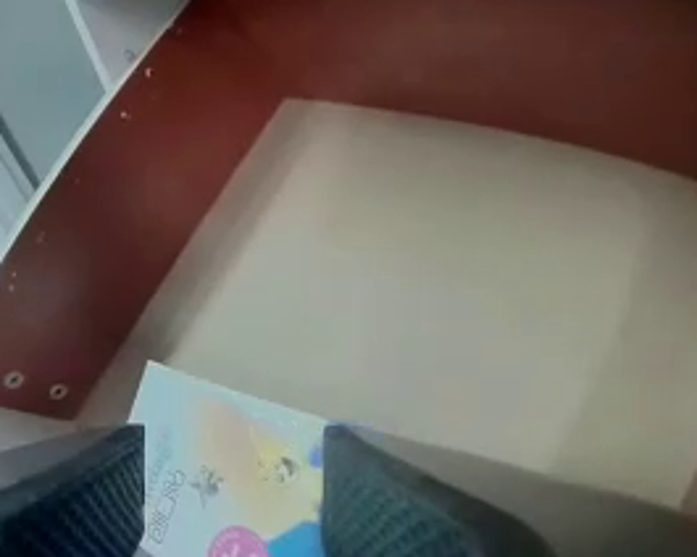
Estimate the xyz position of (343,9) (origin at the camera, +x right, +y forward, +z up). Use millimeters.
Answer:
(4, 172, 129)

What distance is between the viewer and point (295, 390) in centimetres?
18.6

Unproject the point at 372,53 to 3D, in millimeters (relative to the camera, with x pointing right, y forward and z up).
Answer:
(17, 194, 115)

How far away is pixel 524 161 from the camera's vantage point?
190 millimetres

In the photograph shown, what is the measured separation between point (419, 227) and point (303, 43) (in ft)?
0.397

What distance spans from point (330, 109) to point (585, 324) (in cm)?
18.3

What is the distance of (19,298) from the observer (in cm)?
16.2

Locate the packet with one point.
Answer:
[238, 518]

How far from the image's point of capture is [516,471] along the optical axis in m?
0.160

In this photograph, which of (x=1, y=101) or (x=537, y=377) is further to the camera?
(x=1, y=101)

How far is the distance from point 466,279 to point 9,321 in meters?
0.231

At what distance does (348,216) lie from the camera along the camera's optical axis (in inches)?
8.31

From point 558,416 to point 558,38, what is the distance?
142 mm

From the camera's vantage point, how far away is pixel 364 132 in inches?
8.95

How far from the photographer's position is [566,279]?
0.544ft

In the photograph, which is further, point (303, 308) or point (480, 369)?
point (303, 308)

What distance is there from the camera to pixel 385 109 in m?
0.227

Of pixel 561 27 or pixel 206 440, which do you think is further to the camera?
pixel 206 440
